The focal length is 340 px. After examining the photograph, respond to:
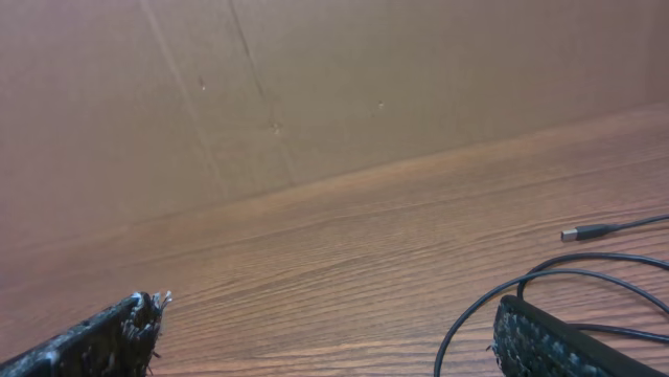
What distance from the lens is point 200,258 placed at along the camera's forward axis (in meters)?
0.519

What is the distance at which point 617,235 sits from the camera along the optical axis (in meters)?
0.325

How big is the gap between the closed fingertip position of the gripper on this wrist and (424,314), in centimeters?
24.4

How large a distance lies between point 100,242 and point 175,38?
0.437 meters

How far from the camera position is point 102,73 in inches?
23.55

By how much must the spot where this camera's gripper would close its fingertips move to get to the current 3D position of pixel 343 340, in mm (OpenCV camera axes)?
(11, 105, 213)

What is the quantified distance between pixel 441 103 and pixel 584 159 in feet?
0.732

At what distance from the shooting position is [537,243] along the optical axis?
0.347 m

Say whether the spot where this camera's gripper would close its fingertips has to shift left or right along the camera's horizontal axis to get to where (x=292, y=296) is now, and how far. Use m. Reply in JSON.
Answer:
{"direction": "left", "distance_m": 0.044}

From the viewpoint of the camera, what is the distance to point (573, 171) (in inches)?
17.29

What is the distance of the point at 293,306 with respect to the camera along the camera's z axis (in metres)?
0.367

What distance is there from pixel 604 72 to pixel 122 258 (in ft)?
2.829

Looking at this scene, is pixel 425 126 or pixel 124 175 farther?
pixel 124 175

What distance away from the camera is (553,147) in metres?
0.509

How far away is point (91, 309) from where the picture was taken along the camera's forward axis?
18.75 inches

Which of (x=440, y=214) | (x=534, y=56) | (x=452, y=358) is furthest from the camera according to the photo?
(x=534, y=56)

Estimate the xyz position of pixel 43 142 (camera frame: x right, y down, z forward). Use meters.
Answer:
(-0.571, -0.087, 0.665)

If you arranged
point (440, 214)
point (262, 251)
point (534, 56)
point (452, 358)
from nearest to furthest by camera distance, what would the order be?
1. point (452, 358)
2. point (440, 214)
3. point (262, 251)
4. point (534, 56)

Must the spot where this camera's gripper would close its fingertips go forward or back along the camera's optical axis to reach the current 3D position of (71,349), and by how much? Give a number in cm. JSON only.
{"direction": "back", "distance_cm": 3.0}

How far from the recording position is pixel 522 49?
20.89 inches

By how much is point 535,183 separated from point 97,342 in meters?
0.487

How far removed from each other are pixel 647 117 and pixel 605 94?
68 mm

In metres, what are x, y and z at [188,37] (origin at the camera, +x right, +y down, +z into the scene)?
(-0.238, -0.249, 0.561)

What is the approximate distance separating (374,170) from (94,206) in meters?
0.601

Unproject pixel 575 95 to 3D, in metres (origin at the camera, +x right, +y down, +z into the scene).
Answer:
(0.402, -0.150, 0.553)

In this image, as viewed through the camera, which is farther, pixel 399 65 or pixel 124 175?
pixel 124 175

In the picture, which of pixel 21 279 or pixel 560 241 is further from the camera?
pixel 21 279
